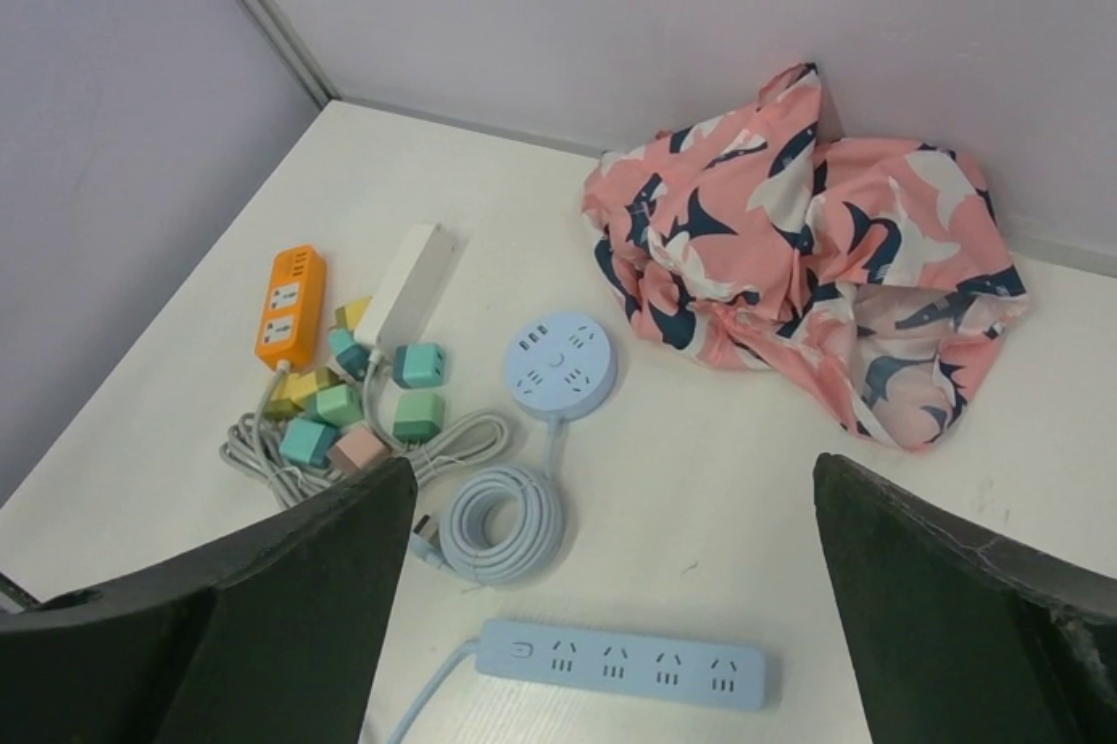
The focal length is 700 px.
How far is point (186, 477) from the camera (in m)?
0.74
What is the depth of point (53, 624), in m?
0.06
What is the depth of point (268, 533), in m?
0.10
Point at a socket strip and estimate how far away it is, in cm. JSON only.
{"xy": [651, 667], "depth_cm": 53.0}
